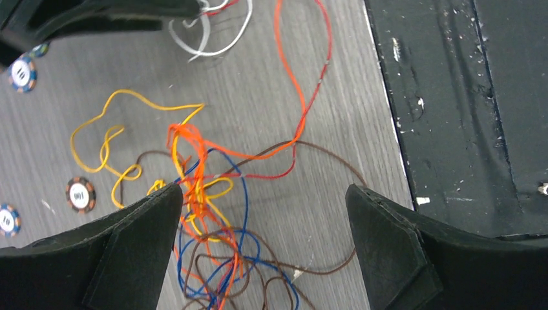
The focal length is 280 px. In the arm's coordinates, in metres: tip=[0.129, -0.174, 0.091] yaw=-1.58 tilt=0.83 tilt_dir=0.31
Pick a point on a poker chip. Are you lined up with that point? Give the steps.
Poker chip: at (81, 190)
Spot straight below the gripper: (301, 169)
Error right in the image ≈ -0.238 m
Error up in the image ≈ -0.034 m
Image right, in the arm's axes = (cos(yaw), sin(yaw)) = (cos(-1.58), sin(-1.58)) = (-0.009, -1.000)
Image up, in the arm's axes = (-sin(yaw), cos(yaw)) = (1.000, -0.009)
Move = error right × image right + error up × image up = -0.238 × (-0.009, -1.000) + (-0.034) × (1.000, -0.009) = (-0.032, 0.238) m
New position = tip + move = (0.129, -0.174) + (-0.032, 0.238) = (0.097, 0.064) m
Distance to move = √((-0.032)² + 0.238²) = 0.240 m
Lined up (within 0.02 m)? 0.240 ≥ 0.02, so no
